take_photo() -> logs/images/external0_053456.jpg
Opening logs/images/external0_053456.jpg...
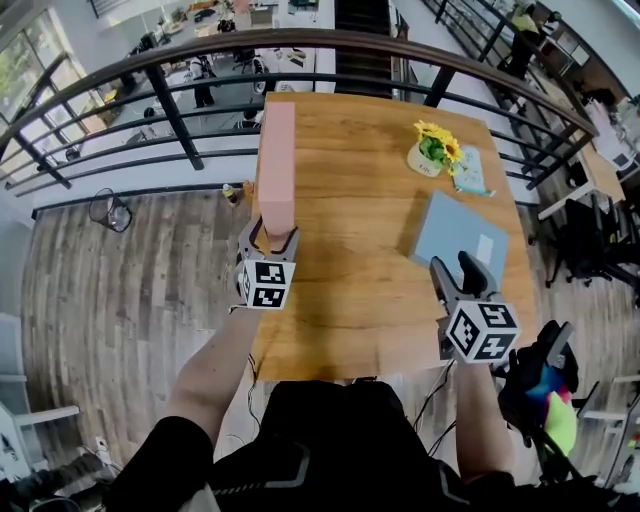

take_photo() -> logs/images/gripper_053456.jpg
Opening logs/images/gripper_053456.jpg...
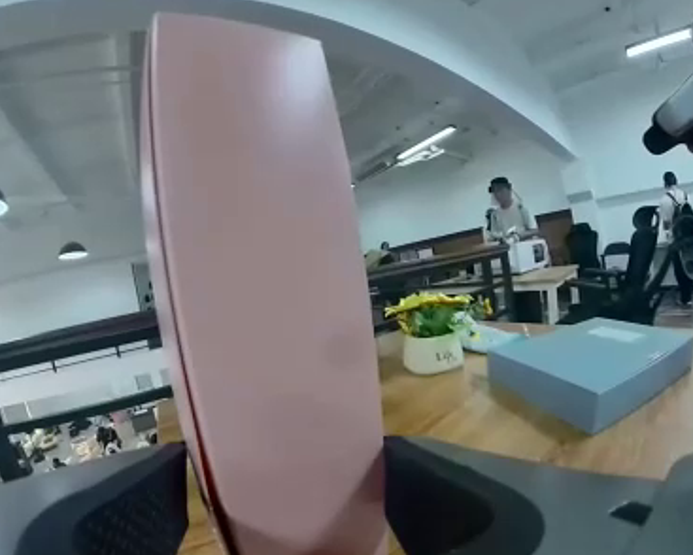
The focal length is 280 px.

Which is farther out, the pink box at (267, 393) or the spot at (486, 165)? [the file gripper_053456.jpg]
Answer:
spot at (486, 165)
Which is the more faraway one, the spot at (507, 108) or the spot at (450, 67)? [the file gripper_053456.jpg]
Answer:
spot at (507, 108)
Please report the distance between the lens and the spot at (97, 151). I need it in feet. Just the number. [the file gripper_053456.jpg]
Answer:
10.3
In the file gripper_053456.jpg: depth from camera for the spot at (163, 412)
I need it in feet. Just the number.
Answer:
1.6
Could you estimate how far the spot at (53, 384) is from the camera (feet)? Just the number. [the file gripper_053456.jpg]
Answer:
11.8
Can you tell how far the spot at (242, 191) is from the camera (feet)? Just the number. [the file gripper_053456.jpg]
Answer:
0.2
